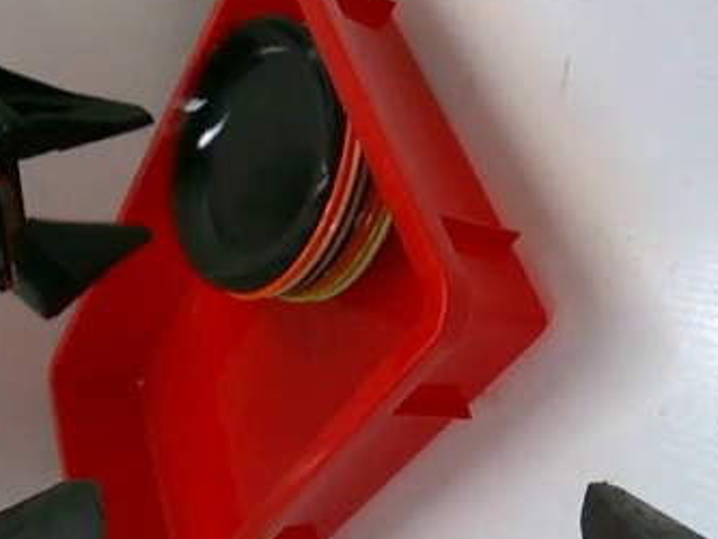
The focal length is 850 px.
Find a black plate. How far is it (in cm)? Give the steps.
Pixel: (261, 130)
Edges: (229, 289), (286, 19)
Span in the image = √((286 − 229)² + (289 − 19)²) = 276 px
Actual span ≈ 14.7 cm
Depth = focal length × actual span / span in the image = 850 × 14.7 / 276 = 45.3 cm
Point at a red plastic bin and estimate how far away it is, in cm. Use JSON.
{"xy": [233, 425], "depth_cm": 59.5}
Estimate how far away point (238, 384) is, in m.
0.59
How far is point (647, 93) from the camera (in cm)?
33.8
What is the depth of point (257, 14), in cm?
48.4
